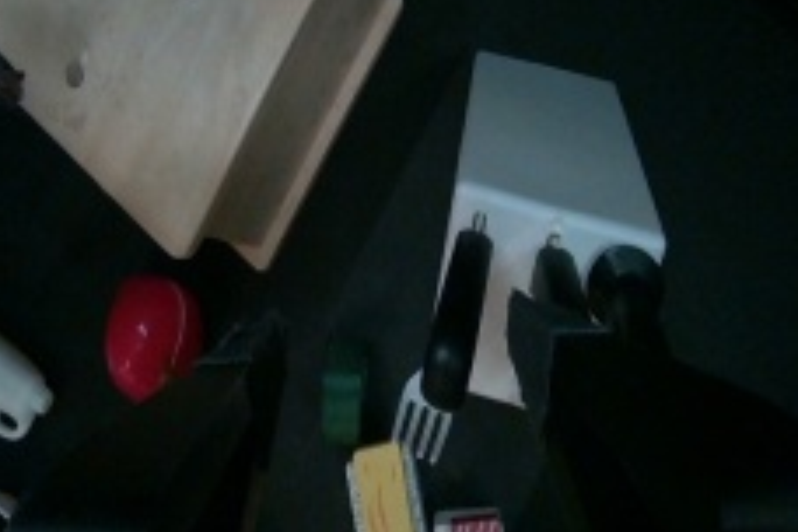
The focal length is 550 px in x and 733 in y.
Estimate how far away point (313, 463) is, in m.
0.32
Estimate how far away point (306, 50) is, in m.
0.25
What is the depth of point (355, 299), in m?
0.32
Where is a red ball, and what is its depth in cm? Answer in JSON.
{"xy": [155, 330], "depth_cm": 29.7}
